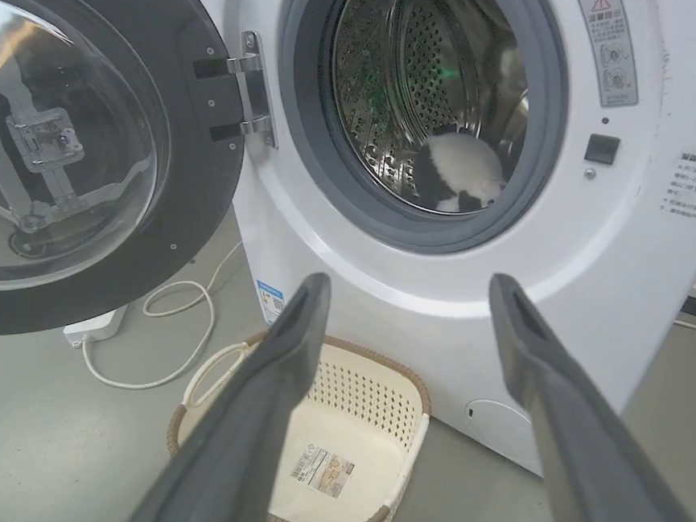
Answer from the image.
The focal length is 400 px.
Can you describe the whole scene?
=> A white front-loading washing machine stands on a grey floor with its round door swung open to the left, and a black and white item lies inside the metal drum. A cream basket with a brown rim sits on the floor in front of it, and a white cable lies to the left. Two dark gripper fingers reach in from the bottom of the view.
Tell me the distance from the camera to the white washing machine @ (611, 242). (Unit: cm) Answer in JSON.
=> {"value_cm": 30.3}
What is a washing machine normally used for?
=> It is used for washing clothes and other laundry.
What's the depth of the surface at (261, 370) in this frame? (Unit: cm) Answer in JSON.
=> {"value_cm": 7.9}
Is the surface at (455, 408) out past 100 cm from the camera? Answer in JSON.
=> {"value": false}
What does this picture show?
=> A gripper is in front of an open white front-loading washing machine with a black and white item in its drum and a cream basket on the floor below.
